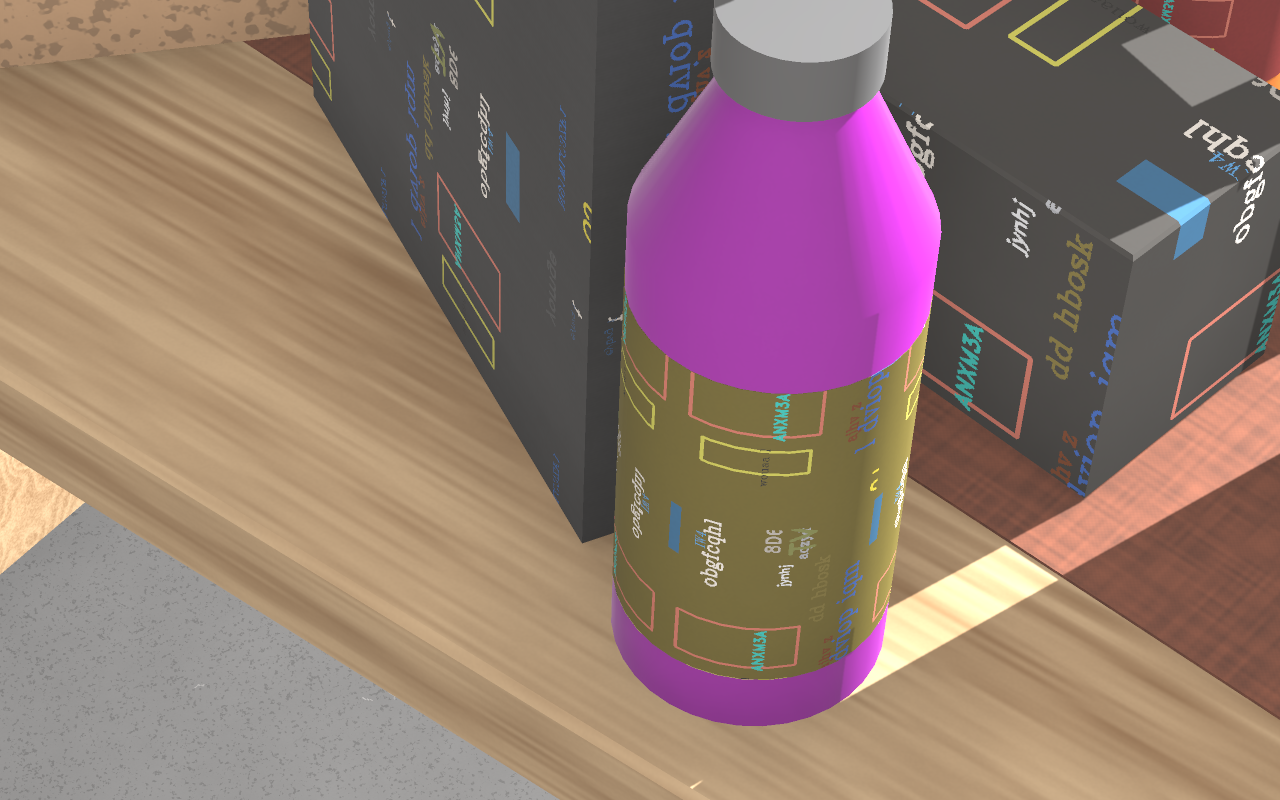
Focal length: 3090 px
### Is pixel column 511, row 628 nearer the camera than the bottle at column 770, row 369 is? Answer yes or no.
no

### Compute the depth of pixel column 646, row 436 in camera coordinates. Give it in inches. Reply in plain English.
Approximately 22.5 inches.

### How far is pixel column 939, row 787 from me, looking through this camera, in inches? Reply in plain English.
The camera is 23.9 inches from pixel column 939, row 787.

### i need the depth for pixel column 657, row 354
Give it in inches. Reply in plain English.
Roughly 21.8 inches.

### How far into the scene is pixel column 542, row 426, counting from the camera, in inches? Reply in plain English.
I'd estimate 25.4 inches.

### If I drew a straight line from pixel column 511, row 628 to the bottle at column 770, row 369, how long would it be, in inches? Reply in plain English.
Around 4.5 inches.

